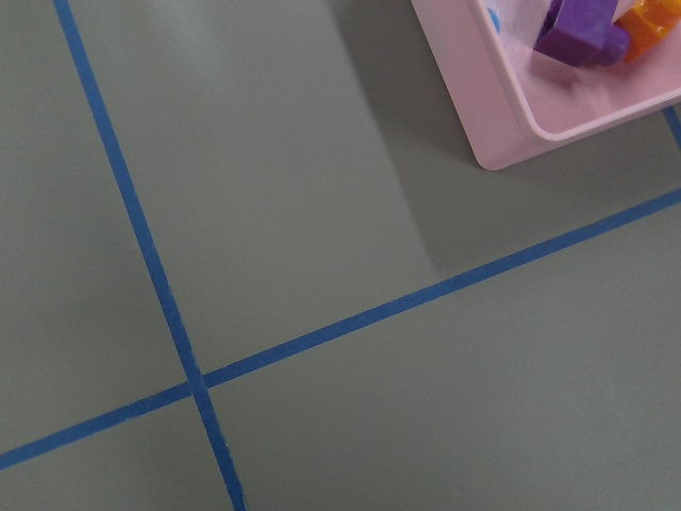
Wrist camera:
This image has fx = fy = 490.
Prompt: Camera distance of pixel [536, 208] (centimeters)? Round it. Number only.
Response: 37

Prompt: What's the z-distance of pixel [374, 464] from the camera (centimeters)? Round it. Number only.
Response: 34

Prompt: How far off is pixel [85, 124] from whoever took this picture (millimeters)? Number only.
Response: 351

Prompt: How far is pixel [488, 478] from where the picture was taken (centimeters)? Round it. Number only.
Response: 35

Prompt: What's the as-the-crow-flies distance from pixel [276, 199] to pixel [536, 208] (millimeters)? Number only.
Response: 192

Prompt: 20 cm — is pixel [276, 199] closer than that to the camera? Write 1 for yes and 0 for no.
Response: 0

